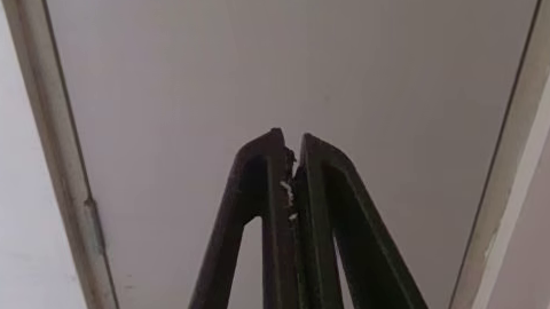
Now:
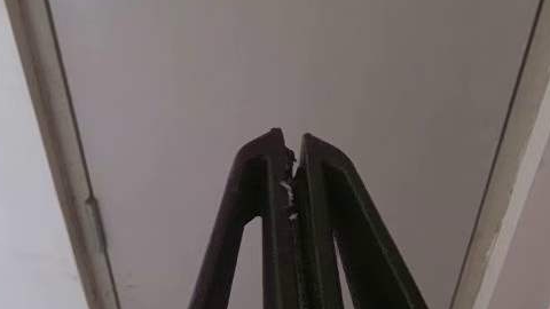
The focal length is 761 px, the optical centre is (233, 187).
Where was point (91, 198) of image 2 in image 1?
[89, 200]
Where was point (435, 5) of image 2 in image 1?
[433, 5]
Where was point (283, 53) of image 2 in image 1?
[281, 53]
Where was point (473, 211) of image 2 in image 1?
[472, 211]
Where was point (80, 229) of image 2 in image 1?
[79, 230]
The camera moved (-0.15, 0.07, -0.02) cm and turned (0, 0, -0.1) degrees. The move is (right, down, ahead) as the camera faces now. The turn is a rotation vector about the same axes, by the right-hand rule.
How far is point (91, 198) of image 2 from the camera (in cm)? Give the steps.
In image 1: (89, 200)
Lens distortion: small
Without the rotation = (89, 200) rotated by (0, 0, 0.1) degrees = (89, 200)
Parallax in x = 89 - 91 = -2 px, too small to triangulate
Estimated depth: about 99.3 cm
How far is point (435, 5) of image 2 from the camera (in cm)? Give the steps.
In image 1: (433, 5)
Lens distortion: small
Without the rotation = (433, 5) rotated by (0, 0, 0.1) degrees = (433, 5)
Parallax in x = 433 - 435 = -2 px, too small to triangulate
Estimated depth: about 76.4 cm
